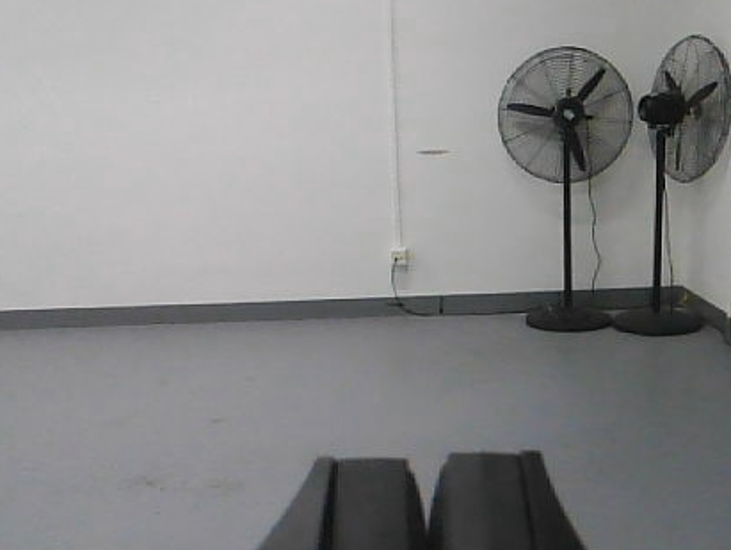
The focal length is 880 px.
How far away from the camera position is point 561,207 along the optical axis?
161.22 inches

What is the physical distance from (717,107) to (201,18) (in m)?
2.290

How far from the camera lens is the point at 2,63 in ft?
13.745

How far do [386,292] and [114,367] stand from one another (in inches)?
51.20

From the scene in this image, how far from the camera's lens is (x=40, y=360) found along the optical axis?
3.810 meters

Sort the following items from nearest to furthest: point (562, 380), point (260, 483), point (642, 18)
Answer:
point (260, 483)
point (562, 380)
point (642, 18)

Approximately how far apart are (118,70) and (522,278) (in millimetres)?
2101

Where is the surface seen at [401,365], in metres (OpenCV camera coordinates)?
(0.138, 0.356, 3.428)

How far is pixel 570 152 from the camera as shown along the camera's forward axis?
3.921m

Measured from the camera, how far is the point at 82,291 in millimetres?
4361

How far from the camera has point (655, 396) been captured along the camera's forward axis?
2915 mm

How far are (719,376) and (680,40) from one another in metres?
1.650

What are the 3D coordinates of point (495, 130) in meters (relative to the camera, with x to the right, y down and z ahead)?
(0.601, -0.668, 4.064)

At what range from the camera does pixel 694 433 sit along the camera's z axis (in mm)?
2587

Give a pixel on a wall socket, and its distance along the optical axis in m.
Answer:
(401, 257), 4.171 m

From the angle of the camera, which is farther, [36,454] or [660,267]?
[660,267]

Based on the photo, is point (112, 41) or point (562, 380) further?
point (112, 41)

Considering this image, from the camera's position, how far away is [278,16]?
405.6 cm
